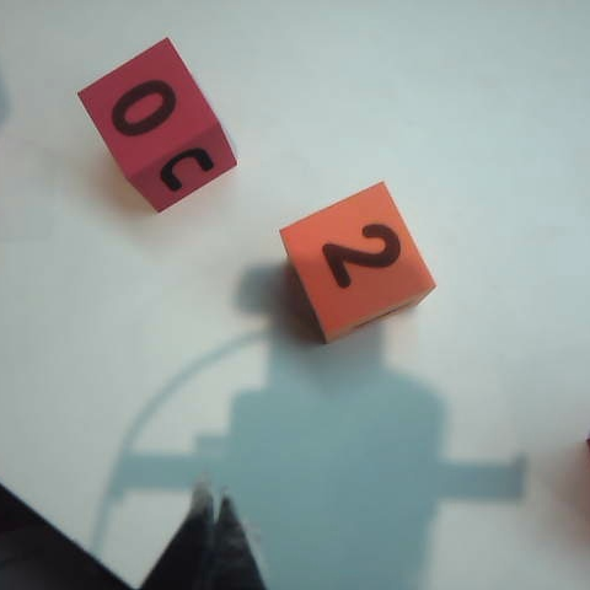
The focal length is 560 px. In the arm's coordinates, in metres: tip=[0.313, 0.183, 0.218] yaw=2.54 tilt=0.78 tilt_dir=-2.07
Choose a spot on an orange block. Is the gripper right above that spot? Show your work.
Orange block: at (354, 257)
Where the gripper would land: (291, 451)
Gap right in the image ≈ 0.031 m
Gap up in the image ≈ 0.084 m
Image right, in the arm's axes = (cos(yaw), sin(yaw)) = (cos(2.54), sin(2.54)) = (-0.824, 0.566)
Image up, in the arm's axes = (-sin(yaw), cos(yaw)) = (-0.566, -0.824)
Move = gap right × image right + gap up × image up = 0.031 × (-0.824, 0.566) + 0.084 × (-0.566, -0.824) = (-0.073, -0.052) m
New position = tip + move = (0.313, 0.183) + (-0.073, -0.052) = (0.240, 0.131) m
Distance to move = √((-0.073)² + (-0.052)²) = 0.090 m
Lined up (within 0.02 m)? 0.090 ≥ 0.02, so no
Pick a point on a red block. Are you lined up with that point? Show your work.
Red block: at (150, 111)
Where the gripper would land: (291, 451)
Gap right in the image ≈ -0.063 m
Gap up in the image ≈ 0.155 m
Image right, in the arm's axes = (cos(yaw), sin(yaw)) = (cos(2.54), sin(2.54)) = (-0.824, 0.566)
Image up, in the arm's axes = (-sin(yaw), cos(yaw)) = (-0.566, -0.824)
Move = gap right × image right + gap up × image up = -0.063 × (-0.824, 0.566) + 0.155 × (-0.566, -0.824) = (-0.036, -0.163) m
New position = tip + move = (0.313, 0.183) + (-0.036, -0.163) = (0.277, 0.020) m
Distance to move = √((-0.036)² + (-0.163)²) = 0.167 m
Lined up (within 0.02 m)? 0.167 ≥ 0.02, so no
